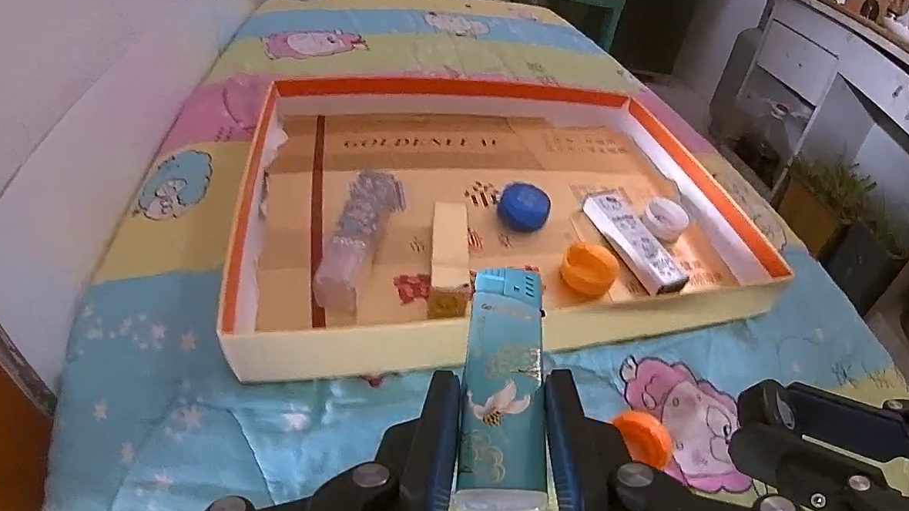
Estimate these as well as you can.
If the blue cap located at (524, 205) and the teal lighter were slid sideways until both sat on one line of sight from the camera, which would be hidden behind the other, the blue cap located at (524, 205) or the teal lighter?
Answer: the blue cap
A scanner reads this picture one horizontal line at a time, beginning with the bottom line. Which of the teal lighter or the blue cap located at (524, 205) does it reach first?
Answer: the teal lighter
Suppose both were swapped for identical balls at the same spots. Which ball would appear larger, the teal lighter or the blue cap located at (524, 205)?
Answer: the teal lighter
Which is safer from a crop that removes the top part of the photo, the blue cap located at (524, 205) or the teal lighter?
Answer: the teal lighter
